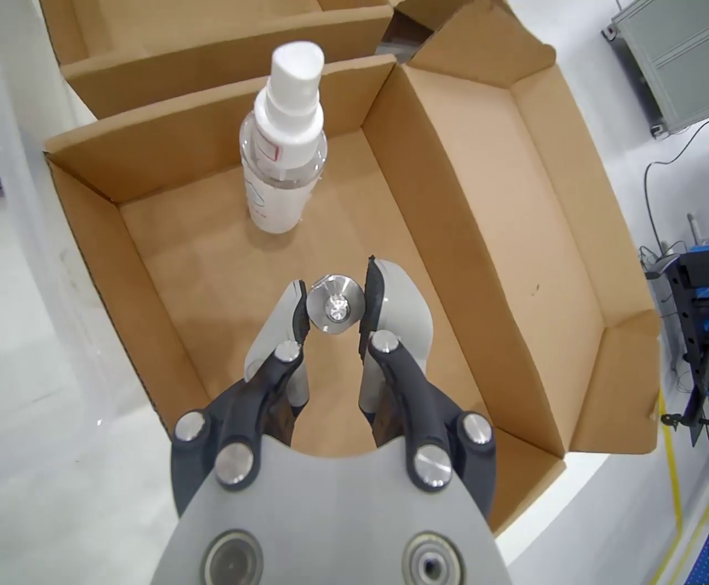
Between the spot at pixel x=352, y=102 and the spot at pixel x=480, y=86, the object deeper in the scene is the spot at pixel x=480, y=86.
The spot at pixel x=560, y=167 is at a depth of 28.7 centimetres.
From the camera's viewpoint, the farther of the spot at pixel x=152, y=343 and the spot at pixel x=194, y=152 is the spot at pixel x=194, y=152.
The z-distance from the camera to the spot at pixel x=104, y=168 is 14.3 centimetres.
The spot at pixel x=178, y=285 appears at a camera distance of 18.5 centimetres.
